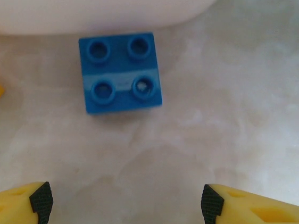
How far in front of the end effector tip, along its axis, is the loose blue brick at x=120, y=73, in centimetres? 1.4 centimetres.
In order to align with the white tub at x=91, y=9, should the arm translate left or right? The answer is left.
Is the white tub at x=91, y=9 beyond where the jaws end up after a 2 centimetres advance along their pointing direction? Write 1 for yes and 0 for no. 1
